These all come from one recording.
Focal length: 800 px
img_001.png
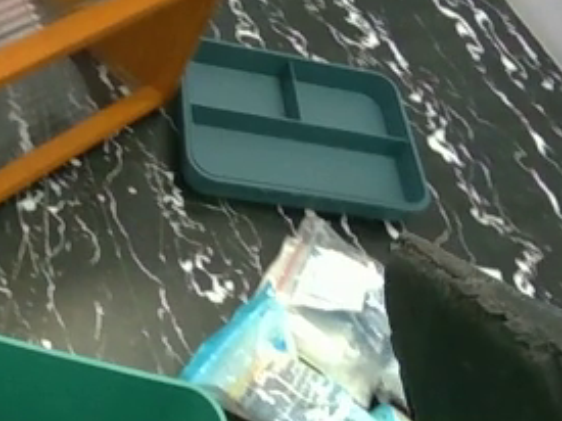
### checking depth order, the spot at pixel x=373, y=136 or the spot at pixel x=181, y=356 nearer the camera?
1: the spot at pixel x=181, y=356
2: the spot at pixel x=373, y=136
1

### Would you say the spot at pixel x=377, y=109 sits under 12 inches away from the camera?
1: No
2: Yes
1

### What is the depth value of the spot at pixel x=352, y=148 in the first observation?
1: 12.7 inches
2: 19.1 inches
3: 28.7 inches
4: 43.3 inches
3

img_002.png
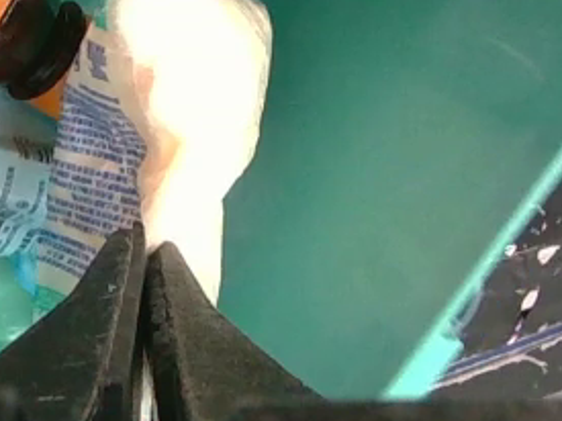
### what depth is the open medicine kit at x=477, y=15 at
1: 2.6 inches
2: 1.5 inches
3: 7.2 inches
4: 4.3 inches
3

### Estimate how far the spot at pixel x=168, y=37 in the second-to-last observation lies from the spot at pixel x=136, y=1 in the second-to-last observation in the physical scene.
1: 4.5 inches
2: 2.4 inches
1

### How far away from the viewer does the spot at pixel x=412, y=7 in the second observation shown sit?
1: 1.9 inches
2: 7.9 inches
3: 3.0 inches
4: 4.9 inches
2

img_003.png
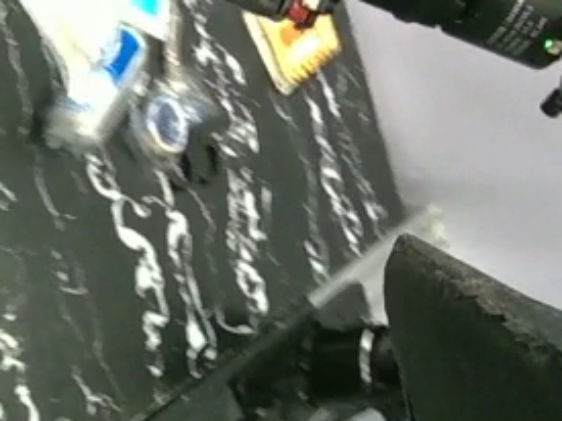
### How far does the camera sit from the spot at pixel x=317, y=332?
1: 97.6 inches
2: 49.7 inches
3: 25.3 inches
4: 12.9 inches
3

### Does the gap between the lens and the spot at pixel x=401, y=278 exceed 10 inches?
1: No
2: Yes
1

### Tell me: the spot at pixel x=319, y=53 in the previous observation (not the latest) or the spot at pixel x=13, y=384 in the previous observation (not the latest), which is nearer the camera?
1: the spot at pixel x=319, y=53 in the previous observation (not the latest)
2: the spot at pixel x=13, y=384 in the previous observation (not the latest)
2

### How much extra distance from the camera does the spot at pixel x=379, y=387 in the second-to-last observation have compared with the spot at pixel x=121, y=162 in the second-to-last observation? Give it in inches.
1.1 inches

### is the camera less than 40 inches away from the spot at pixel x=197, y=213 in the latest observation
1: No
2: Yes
2

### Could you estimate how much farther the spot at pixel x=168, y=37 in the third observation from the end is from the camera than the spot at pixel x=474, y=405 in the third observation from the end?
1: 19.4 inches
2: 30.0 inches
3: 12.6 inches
1

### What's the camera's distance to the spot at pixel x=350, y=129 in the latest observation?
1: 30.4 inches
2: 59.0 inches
1

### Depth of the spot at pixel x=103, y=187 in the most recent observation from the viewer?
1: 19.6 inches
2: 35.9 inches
1

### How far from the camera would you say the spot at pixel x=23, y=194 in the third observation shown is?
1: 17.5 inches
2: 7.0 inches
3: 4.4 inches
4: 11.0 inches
1

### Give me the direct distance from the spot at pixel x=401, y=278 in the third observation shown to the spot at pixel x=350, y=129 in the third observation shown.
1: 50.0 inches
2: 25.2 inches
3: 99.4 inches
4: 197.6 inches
2

